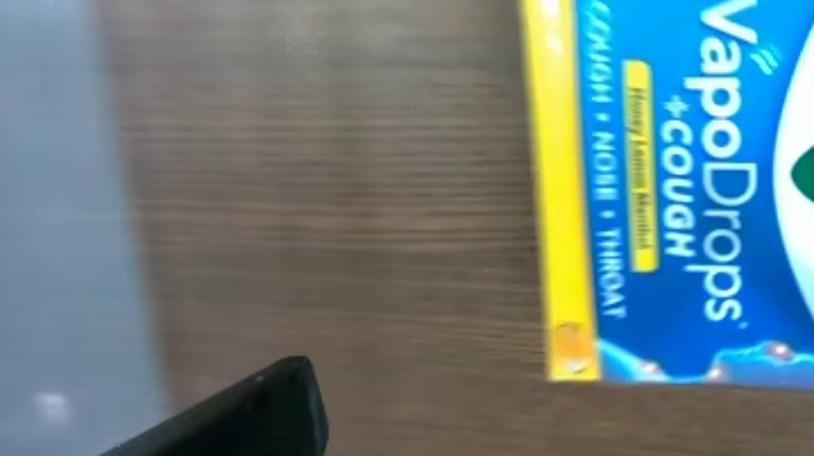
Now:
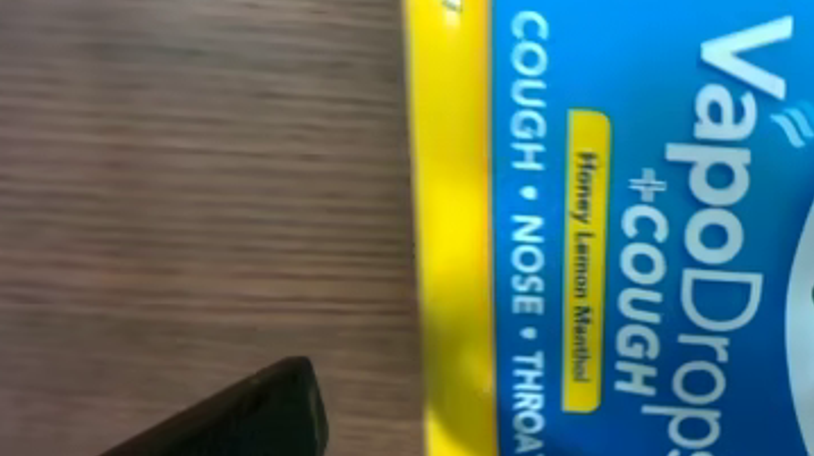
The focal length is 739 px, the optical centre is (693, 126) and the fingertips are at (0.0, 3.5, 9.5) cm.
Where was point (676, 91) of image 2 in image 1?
[688, 44]
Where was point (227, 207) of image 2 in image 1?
[411, 165]
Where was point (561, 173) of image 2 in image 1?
[622, 103]
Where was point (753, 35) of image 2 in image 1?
[733, 4]
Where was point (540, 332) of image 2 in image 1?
[615, 213]
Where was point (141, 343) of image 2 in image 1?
[355, 268]
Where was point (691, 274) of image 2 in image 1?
[709, 166]
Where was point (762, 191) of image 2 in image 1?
[750, 105]
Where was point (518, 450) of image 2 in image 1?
[606, 303]
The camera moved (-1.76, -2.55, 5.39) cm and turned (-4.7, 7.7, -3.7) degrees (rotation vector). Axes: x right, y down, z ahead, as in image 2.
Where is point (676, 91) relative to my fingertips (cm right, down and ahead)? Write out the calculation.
Same point in image 1: (688, 44)
Lens distortion: small
With the camera's turn undone = (688, 44) rotated by (4.7, -7.7, 3.7) degrees = (595, -23)
Shift in y = -23 − 91 = -114 px
Pixels from centre = -23 − 126 = -149 px
Depth = (focal length × move down − pixels from centre × move ahead) / shift = (739 × (-2.55) − (-149) × 5.39) / (-114) = (-1884.45 − (-803.11)) / (-114) = -1081.34 / (-114) = 9.5 cm
Right of the camera = (x − centre x) × depth / focal length = (676 − 693) × 9.5 / 739 = -0.2 cm
Down from the camera = (y − centre y) × depth / focal length = (91 − 126) × 9.5 / 739 = -0.4 cm
From the fingertips = (right, down, depth) − fingertips = (-0.2, -0.4, 9.5) − (0.0, 3.5, 9.5) = (-0.2, -3.9, 0.0) cm
If I closed now, would that point be between the fingertips? no
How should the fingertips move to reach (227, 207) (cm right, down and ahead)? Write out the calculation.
Same point in image 1: (411, 165)
Lens distortion: small
With the camera's turn undone = (411, 165) rotated by (4.7, -7.7, 3.7) degrees = (290, 82)
Shift in y = 82 − 207 = -125 px
Pixels from centre = 82 − 126 = -44 px
Depth = (focal length × move down − pixels from centre × move ahead) / shift = (739 × (-2.55) − (-44) × 5.39) / (-125) = (-1884.45 − (-237.16)) / (-125) = -1647.29 / (-125) = 13.2 cm
Right of the camera ≈ -8.5 cm
Down from the camera ≈ 1.5 cm
From the fingertips = (right, down, depth) − fingertips = (-8.5, 1.5, 13.2) − (0.0, 3.5, 9.5) = (-8.5, -2.0, 3.7) cm
If I closed now, would that point be between the fingertips? no
